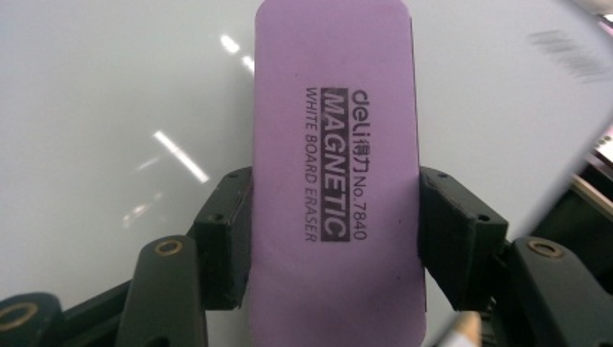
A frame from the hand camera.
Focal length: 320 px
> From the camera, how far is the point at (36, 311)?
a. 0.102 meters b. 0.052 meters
b
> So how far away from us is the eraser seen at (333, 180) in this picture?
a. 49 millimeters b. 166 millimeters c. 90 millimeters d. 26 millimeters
c
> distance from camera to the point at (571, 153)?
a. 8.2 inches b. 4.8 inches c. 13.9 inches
b
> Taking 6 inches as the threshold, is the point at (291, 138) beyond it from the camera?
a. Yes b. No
b
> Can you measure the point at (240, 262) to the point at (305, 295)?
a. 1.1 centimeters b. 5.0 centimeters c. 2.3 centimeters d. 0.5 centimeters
c
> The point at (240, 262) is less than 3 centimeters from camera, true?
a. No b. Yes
a
